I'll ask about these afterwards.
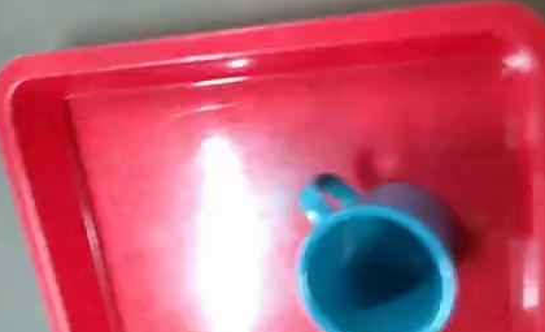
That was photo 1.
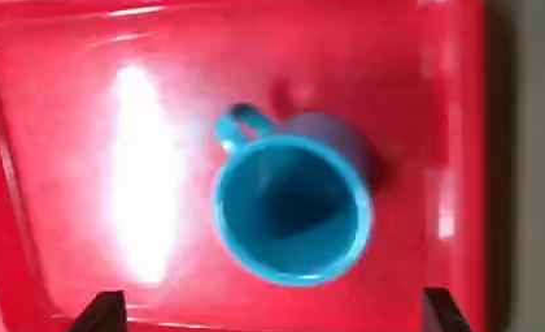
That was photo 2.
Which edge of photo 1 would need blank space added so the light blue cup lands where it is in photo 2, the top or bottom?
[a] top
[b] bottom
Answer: [b] bottom
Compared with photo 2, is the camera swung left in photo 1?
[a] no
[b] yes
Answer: [b] yes
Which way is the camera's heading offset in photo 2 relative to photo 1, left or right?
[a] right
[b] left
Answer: [a] right
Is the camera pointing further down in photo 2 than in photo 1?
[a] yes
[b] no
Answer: [a] yes
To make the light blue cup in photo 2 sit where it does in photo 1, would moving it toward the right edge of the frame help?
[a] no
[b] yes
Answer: [b] yes
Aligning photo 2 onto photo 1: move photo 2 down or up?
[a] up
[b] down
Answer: [b] down
